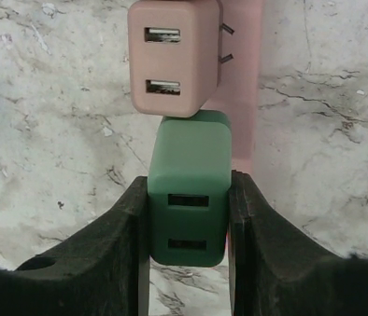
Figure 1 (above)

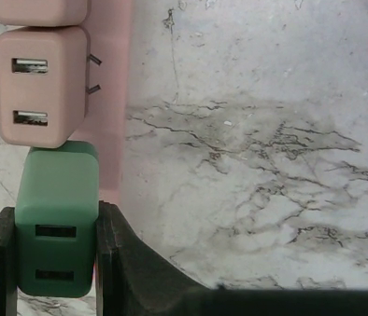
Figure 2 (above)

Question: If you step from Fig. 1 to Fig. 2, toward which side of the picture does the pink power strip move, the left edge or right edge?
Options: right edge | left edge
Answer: left edge

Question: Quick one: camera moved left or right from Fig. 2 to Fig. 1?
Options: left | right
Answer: left

